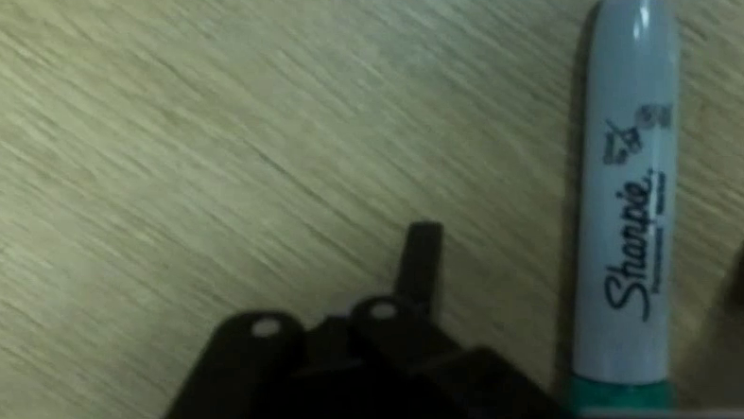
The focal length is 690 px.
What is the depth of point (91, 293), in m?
0.167
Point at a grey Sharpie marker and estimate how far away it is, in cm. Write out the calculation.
Position in the image: (627, 183)
Opposite edges: (578, 196), (674, 199)
Span in pixels = √((674 − 578)² + (199 − 196)²) = 96 px
Physical span ≈ 2.1 cm
Depth = focal length × physical span / span in pixels = 690 × 2.1 / 96 = 15.1 cm
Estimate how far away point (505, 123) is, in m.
0.163
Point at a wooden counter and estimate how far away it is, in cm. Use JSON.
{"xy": [130, 89], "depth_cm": 16.2}
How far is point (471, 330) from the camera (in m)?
0.168
